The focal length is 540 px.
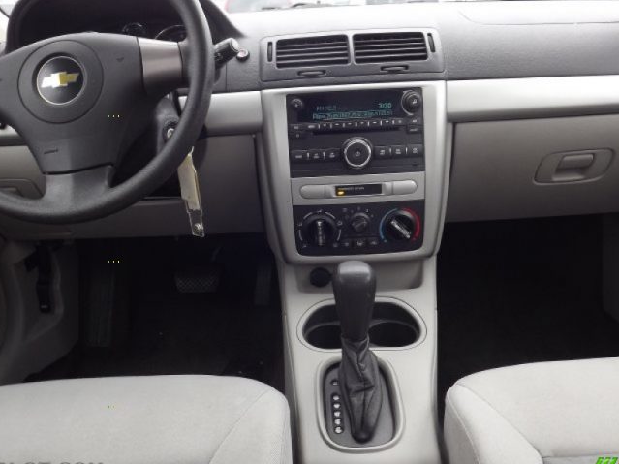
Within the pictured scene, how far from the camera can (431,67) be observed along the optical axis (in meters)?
1.20

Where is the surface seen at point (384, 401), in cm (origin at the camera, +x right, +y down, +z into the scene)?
(16, 37, 120)

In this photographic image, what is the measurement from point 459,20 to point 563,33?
249 mm

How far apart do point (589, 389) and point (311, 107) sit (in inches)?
30.3

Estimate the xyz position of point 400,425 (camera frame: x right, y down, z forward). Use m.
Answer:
(0.19, 0.41, 1.15)

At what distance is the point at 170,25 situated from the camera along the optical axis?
4.22 feet

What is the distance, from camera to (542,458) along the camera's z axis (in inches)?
31.8

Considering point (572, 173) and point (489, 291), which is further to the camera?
point (489, 291)

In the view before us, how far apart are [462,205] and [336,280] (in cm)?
59

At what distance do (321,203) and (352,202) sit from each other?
73 millimetres

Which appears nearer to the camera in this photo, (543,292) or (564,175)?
(564,175)

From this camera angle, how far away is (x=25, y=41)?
1.21 metres

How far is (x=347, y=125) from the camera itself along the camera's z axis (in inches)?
47.5

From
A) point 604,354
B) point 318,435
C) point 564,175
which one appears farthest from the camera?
point 604,354

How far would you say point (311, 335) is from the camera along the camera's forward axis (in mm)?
1407

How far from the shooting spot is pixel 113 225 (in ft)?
5.04

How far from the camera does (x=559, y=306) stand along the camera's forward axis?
6.41 ft

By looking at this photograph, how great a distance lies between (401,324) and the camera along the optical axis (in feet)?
4.69

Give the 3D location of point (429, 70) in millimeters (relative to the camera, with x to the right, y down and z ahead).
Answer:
(270, -364, 1199)

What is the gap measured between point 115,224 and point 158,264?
49cm

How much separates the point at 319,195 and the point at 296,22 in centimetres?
43

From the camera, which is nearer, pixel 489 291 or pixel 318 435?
pixel 318 435

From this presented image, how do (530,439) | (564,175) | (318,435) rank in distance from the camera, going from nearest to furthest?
(530,439) → (318,435) → (564,175)
